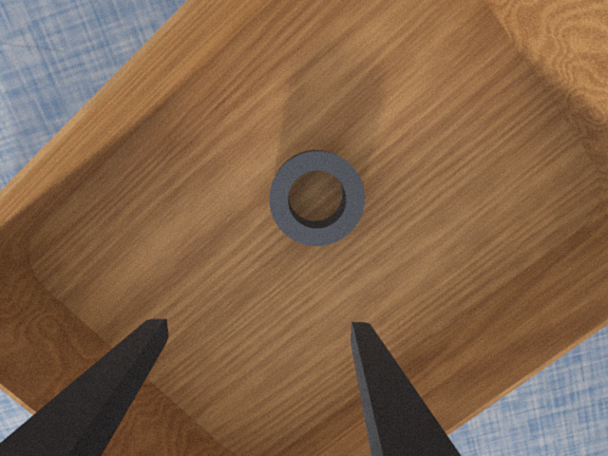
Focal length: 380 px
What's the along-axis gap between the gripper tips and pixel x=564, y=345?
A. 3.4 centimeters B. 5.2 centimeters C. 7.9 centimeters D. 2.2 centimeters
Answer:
C
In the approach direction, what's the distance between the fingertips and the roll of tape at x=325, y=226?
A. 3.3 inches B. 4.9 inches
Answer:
B
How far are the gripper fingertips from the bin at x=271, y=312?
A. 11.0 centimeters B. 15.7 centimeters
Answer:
B
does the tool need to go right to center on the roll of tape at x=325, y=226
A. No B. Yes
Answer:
B
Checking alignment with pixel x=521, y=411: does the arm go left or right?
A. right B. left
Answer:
A
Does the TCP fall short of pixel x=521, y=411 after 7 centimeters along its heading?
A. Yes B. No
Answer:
A
